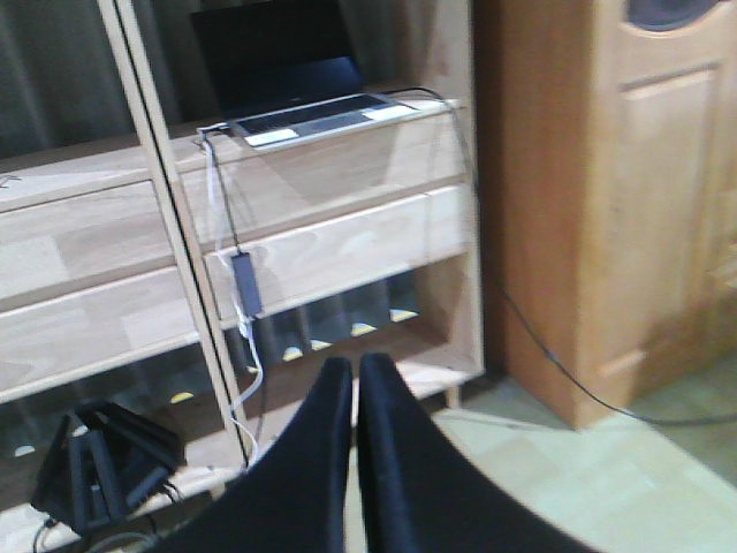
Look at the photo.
* **point (594,101) depth estimate:** 100.4 cm
* **distance from camera to point (606,361):** 129.6 cm
* **camera range to point (69,95):** 115.6 cm
* **point (564,350) vs point (382,422) closest:** Point (382,422)
